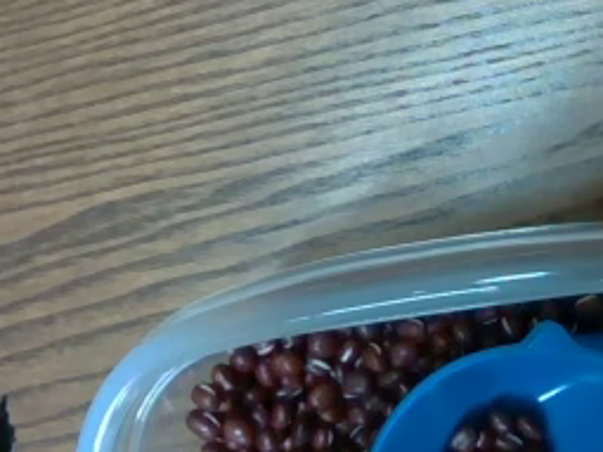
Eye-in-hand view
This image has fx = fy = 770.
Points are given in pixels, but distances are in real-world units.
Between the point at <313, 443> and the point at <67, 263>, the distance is 0.11 meters.
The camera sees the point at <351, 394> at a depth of 0.18 meters.
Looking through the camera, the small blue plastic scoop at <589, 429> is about 0.17 meters away.
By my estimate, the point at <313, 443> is 0.18 meters from the camera.
